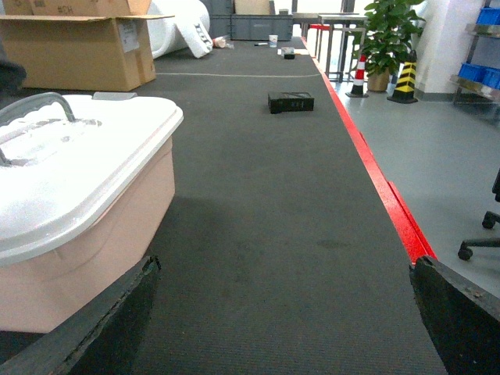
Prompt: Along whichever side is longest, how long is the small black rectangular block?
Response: 148 mm.

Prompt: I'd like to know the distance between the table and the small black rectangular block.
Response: 530 mm.

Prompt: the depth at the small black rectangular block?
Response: 959 mm.

